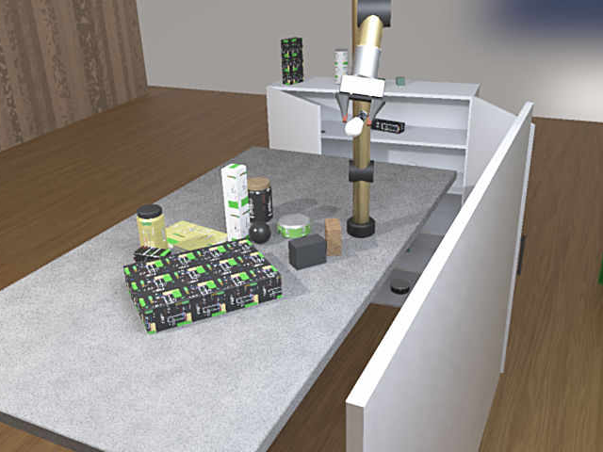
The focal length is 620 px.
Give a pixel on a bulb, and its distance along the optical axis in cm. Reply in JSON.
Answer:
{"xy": [356, 124], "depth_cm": 108.6}

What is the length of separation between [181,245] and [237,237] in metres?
0.14

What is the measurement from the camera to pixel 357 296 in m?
1.29

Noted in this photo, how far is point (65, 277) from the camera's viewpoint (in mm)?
1409

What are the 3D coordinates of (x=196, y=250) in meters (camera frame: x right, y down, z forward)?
(-0.234, 0.056, 1.385)

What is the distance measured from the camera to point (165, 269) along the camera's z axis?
1.31m

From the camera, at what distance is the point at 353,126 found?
1084 mm

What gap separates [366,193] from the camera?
4.943 ft

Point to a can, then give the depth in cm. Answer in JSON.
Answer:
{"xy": [294, 226], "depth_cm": 153.6}

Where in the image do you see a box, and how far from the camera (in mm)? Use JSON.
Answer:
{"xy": [236, 201], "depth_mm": 1489}

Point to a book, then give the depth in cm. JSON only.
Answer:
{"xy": [192, 236], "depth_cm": 156.0}

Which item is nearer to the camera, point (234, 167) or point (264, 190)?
point (234, 167)

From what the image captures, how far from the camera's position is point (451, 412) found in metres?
1.25

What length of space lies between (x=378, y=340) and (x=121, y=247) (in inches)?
48.95

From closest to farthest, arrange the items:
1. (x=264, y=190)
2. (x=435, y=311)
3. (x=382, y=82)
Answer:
(x=435, y=311) < (x=382, y=82) < (x=264, y=190)

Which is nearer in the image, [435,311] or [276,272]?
[435,311]

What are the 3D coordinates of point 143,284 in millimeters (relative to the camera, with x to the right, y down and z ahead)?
(-319, 119, 1254)

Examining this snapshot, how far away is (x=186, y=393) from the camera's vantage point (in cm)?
103.2

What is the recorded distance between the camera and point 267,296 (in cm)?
127.9

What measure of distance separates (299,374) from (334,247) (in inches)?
17.49

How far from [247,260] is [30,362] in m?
0.46
